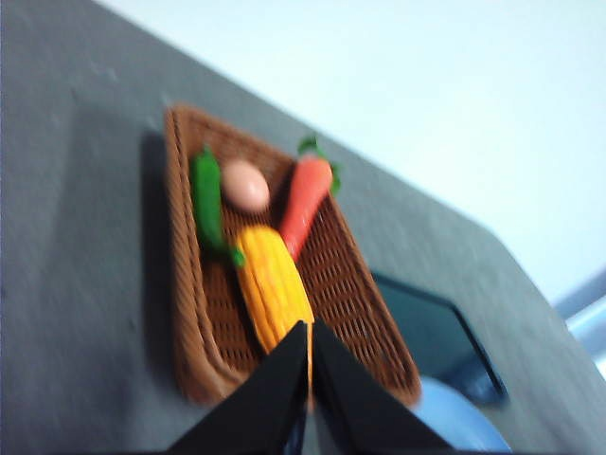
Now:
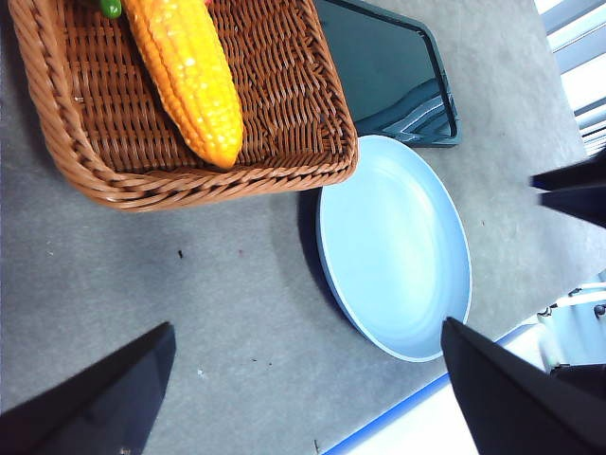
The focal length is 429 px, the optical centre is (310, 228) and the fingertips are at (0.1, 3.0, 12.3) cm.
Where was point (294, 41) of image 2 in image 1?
[355, 295]
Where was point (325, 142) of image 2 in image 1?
[388, 375]
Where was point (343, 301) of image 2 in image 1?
out of view
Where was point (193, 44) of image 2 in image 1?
[287, 288]
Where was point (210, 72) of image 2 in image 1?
[298, 308]
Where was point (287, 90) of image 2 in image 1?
[350, 333]
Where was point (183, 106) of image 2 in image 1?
[274, 332]
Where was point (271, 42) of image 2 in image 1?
[335, 297]
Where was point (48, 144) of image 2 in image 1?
[185, 342]
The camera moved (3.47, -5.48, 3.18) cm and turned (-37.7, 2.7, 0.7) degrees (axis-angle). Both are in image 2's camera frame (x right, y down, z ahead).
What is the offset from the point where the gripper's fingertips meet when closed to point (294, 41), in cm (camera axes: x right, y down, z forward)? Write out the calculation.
Same point in image 1: (355, 295)
Lens distortion: small
With the camera's turn undone = (355, 295) rotated by (37.7, -2.7, -0.7) degrees = (337, -8)
Shift in y = -8 − 41 = -49 px
Pixels from centre = -8 − 228 = -236 px
Depth = (focal length × move down − pixels from centre × move ahead) ÷ shift = (429 × (-5.48) − (-236) × 3.18) ÷ (-49) = (-2350.92 − (-750.48)) ÷ (-49) = -1600.44 ÷ (-49) = 32.7 cm
Right of the camera = (x − centre x) × depth ÷ focal length = (294 − 310) × 32.7 ÷ 429 = -1.2 cm
Down from the camera = (y − centre y) × depth ÷ focal length = (41 − 228) × 32.7 ÷ 429 = -14.3 cm
Offset = (right, down, depth) − fingertips = (-1.2, -14.3, 32.7) − (0.1, 3.0, 12.3) = (-1.3, -17.3, 20.4) cm
Would the fingertips close on that exact spot? no
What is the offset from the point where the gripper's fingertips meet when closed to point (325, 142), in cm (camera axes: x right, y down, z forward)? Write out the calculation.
Same point in image 1: (388, 375)
Lens distortion: small
With the camera's turn undone = (388, 375) rotated by (37.7, -2.7, -0.7) degrees = (367, 81)
Shift in y = 81 − 142 = -61 px
Pixels from centre = 81 − 228 = -147 px
Depth = (focal length × move down − pixels from centre × move ahead) ÷ shift = (429 × (-5.48) − (-147) × 3.18) ÷ (-61) = (-2350.92 − (-467.46)) ÷ (-61) = -1883.46 ÷ (-61) = 30.9 cm
Right of the camera = (x − centre x) × depth ÷ focal length = (325 − 310) × 30.9 ÷ 429 = 1.1 cm
Down from the camera = (y − centre y) × depth ÷ focal length = (142 − 228) × 30.9 ÷ 429 = -6.2 cm
Offset = (right, down, depth) − fingertips = (1.1, -6.2, 30.9) − (0.1, 3.0, 12.3) = (1.0, -9.2, 18.6) cm
Would the fingertips close on that exact spot? no
